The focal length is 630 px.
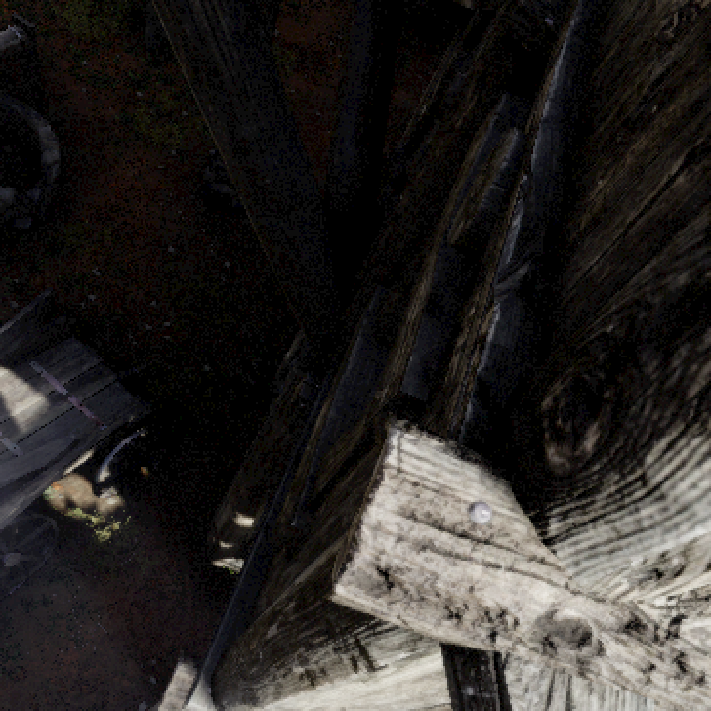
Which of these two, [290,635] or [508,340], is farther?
[290,635]

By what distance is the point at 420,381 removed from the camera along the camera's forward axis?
174cm

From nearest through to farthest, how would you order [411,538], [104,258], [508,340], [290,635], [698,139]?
[411,538], [698,139], [508,340], [290,635], [104,258]

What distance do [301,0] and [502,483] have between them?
50.5ft

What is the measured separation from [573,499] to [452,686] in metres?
0.38

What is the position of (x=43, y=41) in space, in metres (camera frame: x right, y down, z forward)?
(-4.98, -4.94, 11.82)

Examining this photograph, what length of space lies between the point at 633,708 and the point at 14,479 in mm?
7870

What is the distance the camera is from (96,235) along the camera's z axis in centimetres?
1035

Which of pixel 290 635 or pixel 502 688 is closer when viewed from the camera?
pixel 502 688

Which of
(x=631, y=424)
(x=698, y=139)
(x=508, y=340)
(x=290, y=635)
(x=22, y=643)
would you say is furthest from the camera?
(x=22, y=643)

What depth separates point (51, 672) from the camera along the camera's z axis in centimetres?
732

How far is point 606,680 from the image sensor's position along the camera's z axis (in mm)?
870

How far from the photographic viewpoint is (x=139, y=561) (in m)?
8.06

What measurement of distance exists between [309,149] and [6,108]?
4.75 metres

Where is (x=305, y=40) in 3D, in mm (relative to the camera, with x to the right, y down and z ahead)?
(-872, -6132, 13919)

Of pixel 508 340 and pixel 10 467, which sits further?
pixel 10 467

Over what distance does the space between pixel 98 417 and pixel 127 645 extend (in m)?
2.90

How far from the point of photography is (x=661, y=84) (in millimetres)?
1191

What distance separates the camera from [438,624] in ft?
2.80

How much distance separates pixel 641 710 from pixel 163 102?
12.5 m

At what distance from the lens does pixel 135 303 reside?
10.1 metres

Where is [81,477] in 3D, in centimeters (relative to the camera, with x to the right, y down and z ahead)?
(-362, 171, 862)

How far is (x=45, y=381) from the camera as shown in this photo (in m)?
8.41
